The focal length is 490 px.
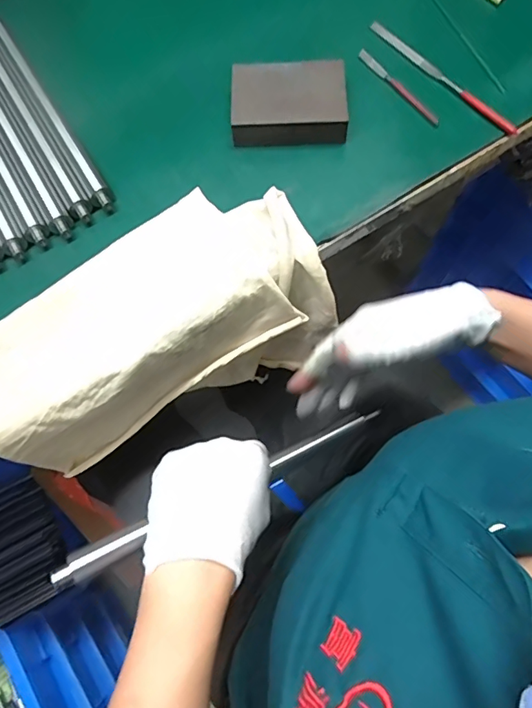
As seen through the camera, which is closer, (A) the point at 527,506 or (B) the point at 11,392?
(A) the point at 527,506

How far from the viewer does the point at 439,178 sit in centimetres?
40.7

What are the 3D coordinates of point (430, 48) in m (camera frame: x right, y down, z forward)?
(0.154, -0.286, 0.454)

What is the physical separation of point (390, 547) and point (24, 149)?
42.2 centimetres

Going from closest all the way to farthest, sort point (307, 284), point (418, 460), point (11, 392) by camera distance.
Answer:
point (418, 460) → point (11, 392) → point (307, 284)

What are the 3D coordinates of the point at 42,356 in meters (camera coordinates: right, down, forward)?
(-0.164, 0.002, 0.357)

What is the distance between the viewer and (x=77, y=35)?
1.657 ft

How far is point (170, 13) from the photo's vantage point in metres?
0.530

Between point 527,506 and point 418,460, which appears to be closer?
point 527,506

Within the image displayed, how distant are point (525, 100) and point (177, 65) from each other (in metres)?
0.341

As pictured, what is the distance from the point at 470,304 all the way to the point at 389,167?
14.3cm

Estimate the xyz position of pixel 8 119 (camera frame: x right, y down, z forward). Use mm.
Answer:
(-229, -208, 431)

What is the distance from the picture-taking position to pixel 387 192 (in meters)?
0.402

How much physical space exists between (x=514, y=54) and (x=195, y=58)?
308mm

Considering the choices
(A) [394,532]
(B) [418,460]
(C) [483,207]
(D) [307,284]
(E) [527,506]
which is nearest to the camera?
(E) [527,506]

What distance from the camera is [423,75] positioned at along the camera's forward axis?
1.454 ft

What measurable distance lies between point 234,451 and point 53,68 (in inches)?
16.81

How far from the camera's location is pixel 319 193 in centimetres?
40.1

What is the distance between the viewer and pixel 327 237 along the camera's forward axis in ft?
1.267

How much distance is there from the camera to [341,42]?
1.562 ft

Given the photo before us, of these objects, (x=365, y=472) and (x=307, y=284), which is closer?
(x=365, y=472)

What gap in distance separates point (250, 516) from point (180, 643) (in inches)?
3.17

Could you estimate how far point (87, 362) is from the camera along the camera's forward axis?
0.356 meters
